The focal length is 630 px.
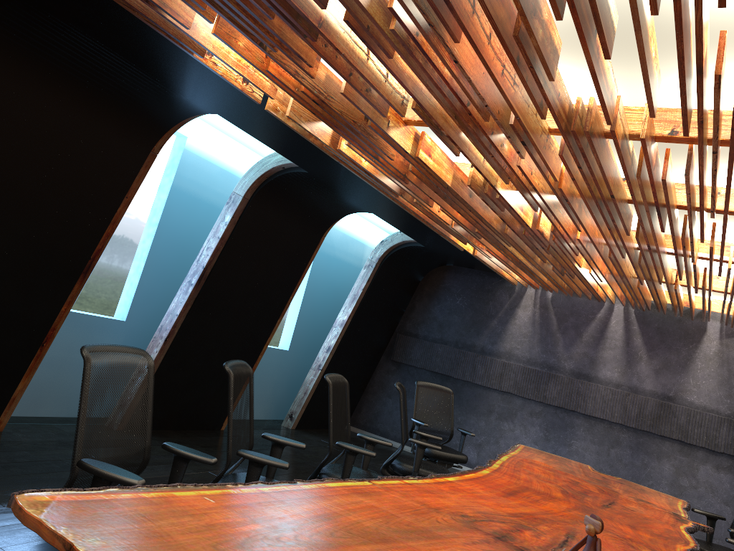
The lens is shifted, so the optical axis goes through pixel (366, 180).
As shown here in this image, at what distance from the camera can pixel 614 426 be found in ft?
29.0

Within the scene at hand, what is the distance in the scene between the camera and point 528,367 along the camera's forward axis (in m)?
9.60

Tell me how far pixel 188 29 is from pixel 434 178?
7.82 feet

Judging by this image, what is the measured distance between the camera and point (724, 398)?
8.38 metres

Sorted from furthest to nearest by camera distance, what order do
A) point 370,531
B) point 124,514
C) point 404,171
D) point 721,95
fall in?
point 404,171
point 721,95
point 370,531
point 124,514

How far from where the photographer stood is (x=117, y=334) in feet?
22.9

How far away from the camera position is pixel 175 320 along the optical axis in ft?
21.7

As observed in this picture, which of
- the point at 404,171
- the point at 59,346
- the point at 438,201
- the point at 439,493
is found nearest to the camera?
the point at 439,493

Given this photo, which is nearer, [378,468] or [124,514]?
[124,514]

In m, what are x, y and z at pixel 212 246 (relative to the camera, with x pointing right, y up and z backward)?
(-1.65, -0.70, -6.73)

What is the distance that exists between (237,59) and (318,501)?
2.51 m

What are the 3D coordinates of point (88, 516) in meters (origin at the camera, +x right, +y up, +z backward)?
(-0.88, -1.05, -1.98)

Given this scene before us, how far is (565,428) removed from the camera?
29.9ft

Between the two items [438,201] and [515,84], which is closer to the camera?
[515,84]

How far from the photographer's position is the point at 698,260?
610cm

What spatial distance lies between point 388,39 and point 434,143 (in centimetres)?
197

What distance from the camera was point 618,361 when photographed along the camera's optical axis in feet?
29.8

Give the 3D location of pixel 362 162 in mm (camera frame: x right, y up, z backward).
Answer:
(-39, 157, -5322)

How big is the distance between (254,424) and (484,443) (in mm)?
3479

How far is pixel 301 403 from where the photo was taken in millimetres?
9325

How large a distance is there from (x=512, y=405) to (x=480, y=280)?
78.2 inches

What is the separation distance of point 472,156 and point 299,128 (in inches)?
53.2
